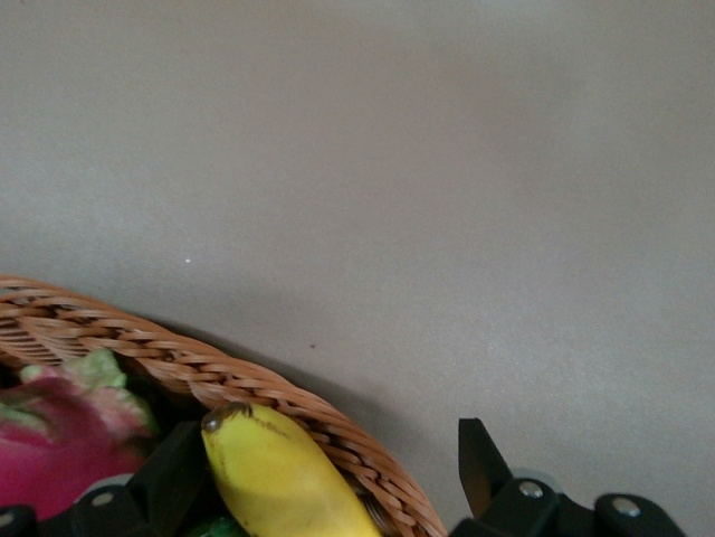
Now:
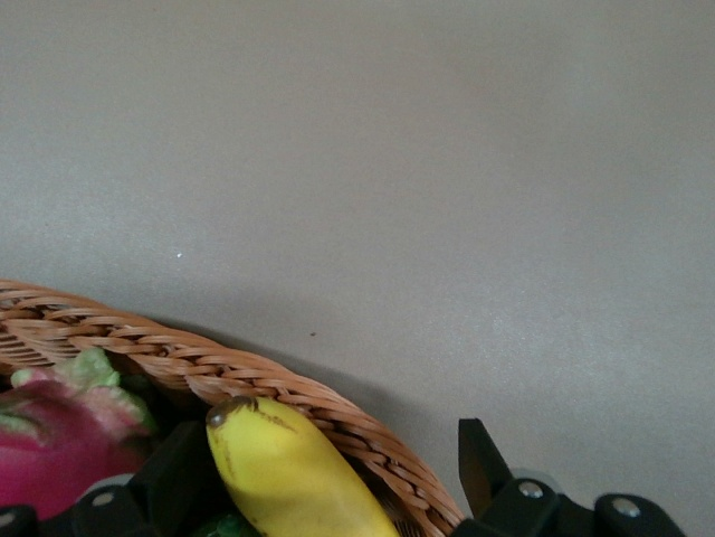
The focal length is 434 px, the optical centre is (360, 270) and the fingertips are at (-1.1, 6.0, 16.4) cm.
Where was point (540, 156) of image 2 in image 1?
[543, 185]
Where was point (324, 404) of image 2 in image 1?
[321, 417]
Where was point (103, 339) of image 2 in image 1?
[112, 341]
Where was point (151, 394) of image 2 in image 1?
[154, 396]
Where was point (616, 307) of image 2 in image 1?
[609, 338]
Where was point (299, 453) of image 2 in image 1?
[291, 458]
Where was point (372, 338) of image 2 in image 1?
[370, 353]
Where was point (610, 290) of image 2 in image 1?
[604, 321]
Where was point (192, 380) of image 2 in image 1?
[195, 386]
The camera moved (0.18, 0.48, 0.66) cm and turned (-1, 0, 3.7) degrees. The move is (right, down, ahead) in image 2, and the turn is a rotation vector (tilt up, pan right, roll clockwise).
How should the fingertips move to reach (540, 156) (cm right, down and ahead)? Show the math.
Same point in image 1: (543, 185)
Lens distortion: small, but the point shifts too little to triangulate reliably
Estimated depth ≈ 24.3 cm
Right of the camera = (x - centre x) * depth / focal length = (540 - 360) * 24.3 / 434 = 10.1 cm
Down from the camera = (y - centre y) * depth / focal length = (156 - 270) * 24.3 / 434 = -6.4 cm
Offset = (right, down, depth) - fingertips = (10.1, -6.4, 24.3) - (-1.1, 6.0, 16.4) = (11.2, -12.4, 7.9) cm
Would the fingertips close on that exact spot? no
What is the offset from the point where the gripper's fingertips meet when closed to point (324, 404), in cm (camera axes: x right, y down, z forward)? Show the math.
Same point in image 1: (321, 417)
Lens distortion: small
With the camera's turn undone = (321, 417) rotated by (1, 0, -3.7) degrees = (330, 411)
Parallax in y = 411 - 404 = 7 px, too small to triangulate
Estimated depth ≈ 15.6 cm
Right of the camera = (x - centre x) * depth / focal length = (324 - 360) * 15.6 / 434 = -1.3 cm
Down from the camera = (y - centre y) * depth / focal length = (404 - 270) * 15.6 / 434 = 4.8 cm
Offset = (right, down, depth) - fingertips = (-1.3, 4.8, 15.6) - (-1.1, 6.0, 16.4) = (-0.2, -1.2, -0.8) cm
Would the fingertips close on that exact spot? maybe
